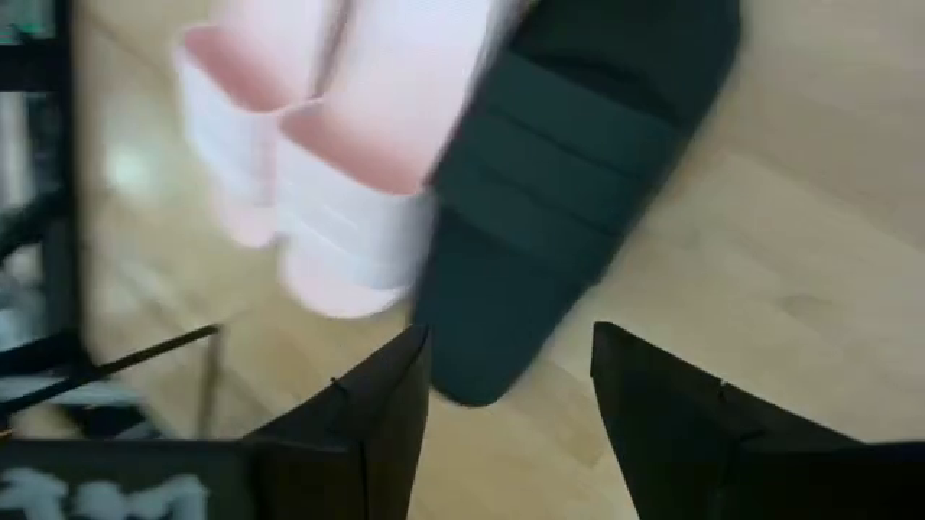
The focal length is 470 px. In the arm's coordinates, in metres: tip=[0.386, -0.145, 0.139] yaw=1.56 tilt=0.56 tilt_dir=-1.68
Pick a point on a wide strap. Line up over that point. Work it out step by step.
Wide strap: at (561, 140)
Spot straight below the gripper: (614, 253)
Offset right in the image: about -0.024 m
Offset up in the image: about 0.042 m
Image right, in the arm's axes = (cos(yaw), sin(yaw)) = (cos(1.56), sin(1.56)) = (0.011, 1.000)
Image up, in the arm's axes = (-sin(yaw), cos(yaw)) = (-1.000, 0.011)
Move = offset right * image right + offset up * image up = -0.024 * (0.011, 1.000) + 0.042 * (-1.000, 0.011) = (-0.042, -0.024) m
New position = tip + move = (0.386, -0.145) + (-0.042, -0.024) = (0.344, -0.169) m
Length of the move = sqrt((-0.042)^2 + (-0.024)^2) = 0.048 m
Lined up already (within 0.02 m)? 0.048 >= 0.02, so no
